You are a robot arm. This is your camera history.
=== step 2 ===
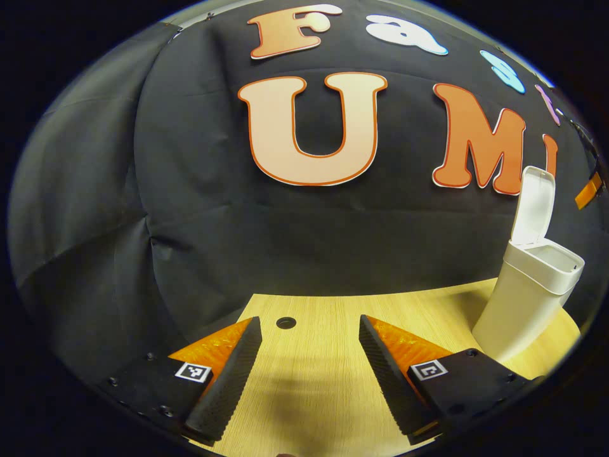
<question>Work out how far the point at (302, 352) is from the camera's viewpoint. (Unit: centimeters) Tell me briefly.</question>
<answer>Roughly 42.6 centimetres.</answer>
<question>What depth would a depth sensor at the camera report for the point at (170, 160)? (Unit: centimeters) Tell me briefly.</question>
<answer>Approximately 39.1 centimetres.</answer>
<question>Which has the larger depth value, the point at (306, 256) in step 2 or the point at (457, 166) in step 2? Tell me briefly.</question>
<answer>The point at (306, 256) in step 2, it's more distant.</answer>
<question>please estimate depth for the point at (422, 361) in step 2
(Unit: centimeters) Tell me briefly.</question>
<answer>6.9 centimetres.</answer>
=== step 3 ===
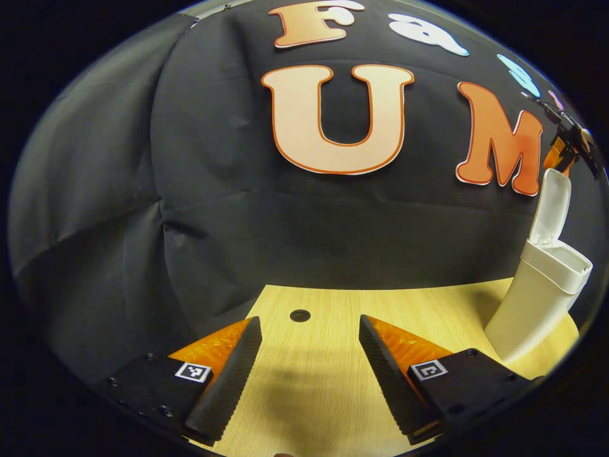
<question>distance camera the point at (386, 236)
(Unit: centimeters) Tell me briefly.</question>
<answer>The camera is 50.5 centimetres from the point at (386, 236).</answer>
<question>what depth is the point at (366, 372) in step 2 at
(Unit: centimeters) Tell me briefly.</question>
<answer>Depth: 34.1 centimetres.</answer>
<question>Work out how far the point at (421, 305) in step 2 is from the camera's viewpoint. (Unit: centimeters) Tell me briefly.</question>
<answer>53.3 centimetres.</answer>
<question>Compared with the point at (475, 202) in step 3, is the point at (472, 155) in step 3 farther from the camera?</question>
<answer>No</answer>
